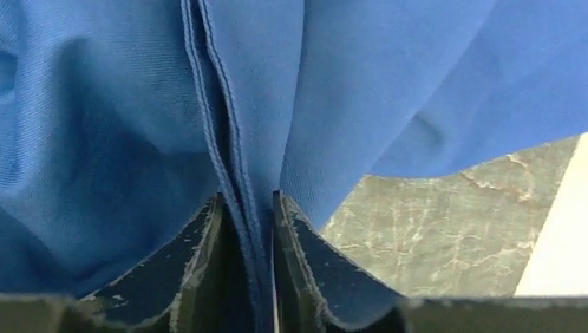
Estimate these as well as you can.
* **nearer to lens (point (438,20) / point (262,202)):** Point (262,202)
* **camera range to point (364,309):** 72 millimetres
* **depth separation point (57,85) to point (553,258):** 219 millimetres
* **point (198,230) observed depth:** 112 millimetres
